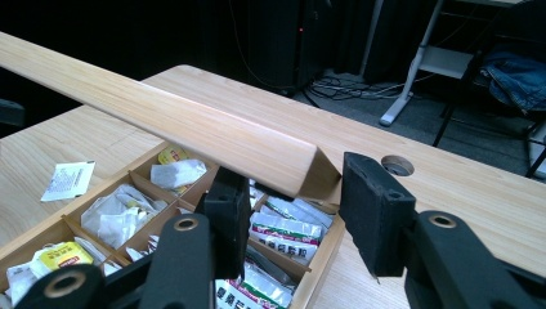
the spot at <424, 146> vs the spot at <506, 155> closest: the spot at <424, 146>
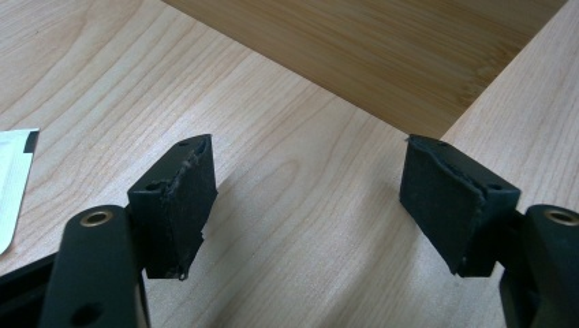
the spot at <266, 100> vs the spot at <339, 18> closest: the spot at <339, 18>
